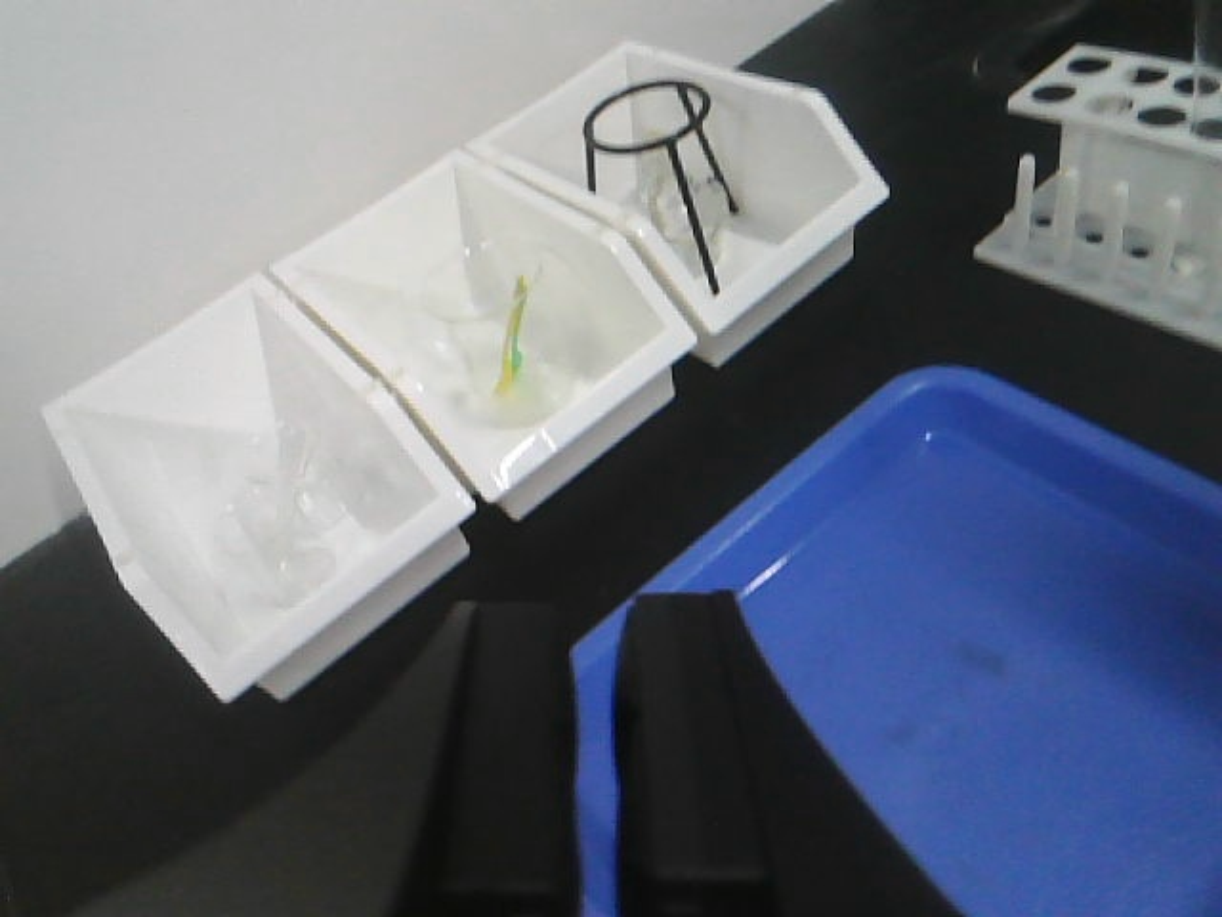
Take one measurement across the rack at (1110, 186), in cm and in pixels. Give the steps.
Actual size ≈ 14.5 cm
Edge pixels: (1098, 304), (1124, 51)
Size in the image = √((1124 - 1098)² + (304 - 51)²) = 254 px
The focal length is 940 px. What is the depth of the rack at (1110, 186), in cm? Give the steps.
Depth = focal length × actual size / size in the image = 940 × 14.5 / 254 = 53.7 cm
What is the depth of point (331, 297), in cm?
63.5
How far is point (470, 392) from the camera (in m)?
0.622
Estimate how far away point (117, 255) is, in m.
0.618
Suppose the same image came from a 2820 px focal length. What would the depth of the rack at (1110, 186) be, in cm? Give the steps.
Depth = focal length × actual size / size in the image = 2820 × 14.5 / 254 = 161.0 cm
